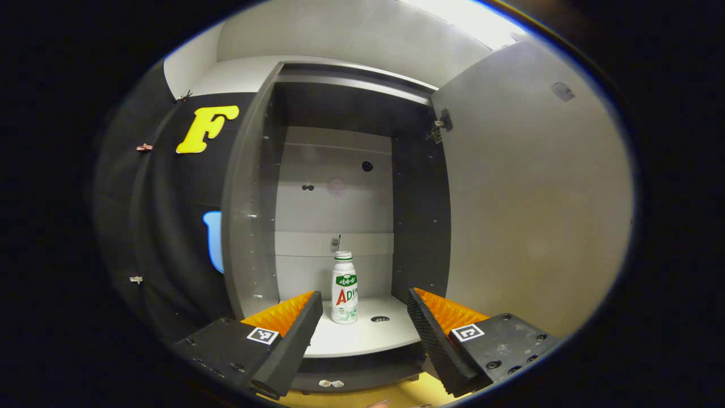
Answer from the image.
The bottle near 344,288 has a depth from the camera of 13.9 in.
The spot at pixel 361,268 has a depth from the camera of 21.0 in.
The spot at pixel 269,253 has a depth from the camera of 15.7 in.
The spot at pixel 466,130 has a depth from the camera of 10.5 in.
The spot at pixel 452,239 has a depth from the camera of 12.2 in.
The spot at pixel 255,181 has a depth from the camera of 11.2 in.
